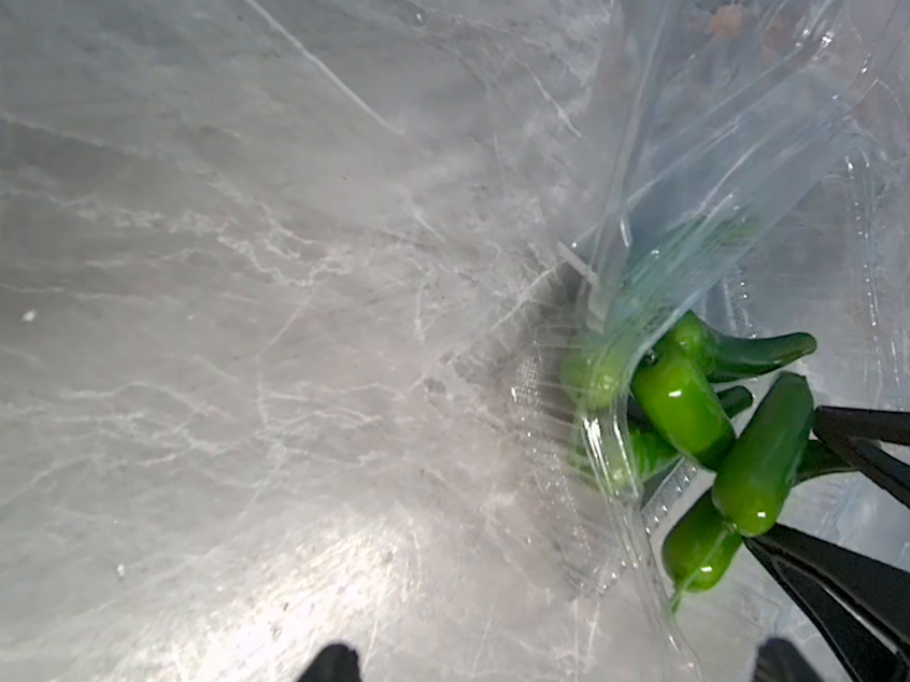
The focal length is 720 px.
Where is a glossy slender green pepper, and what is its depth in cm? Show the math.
Pixel: (704, 543)
Endpoints: (670, 578), (727, 521)
Span in pixels = √((727 − 670)² + (578 − 521)²) = 81 px
True span ≈ 2.8 cm
Distance = focal length × true span ÷ span in pixels = 720 × 2.8 ÷ 81 = 24.9 cm
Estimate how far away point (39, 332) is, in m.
0.138
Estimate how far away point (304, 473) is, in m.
0.177
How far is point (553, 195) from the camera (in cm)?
23.7
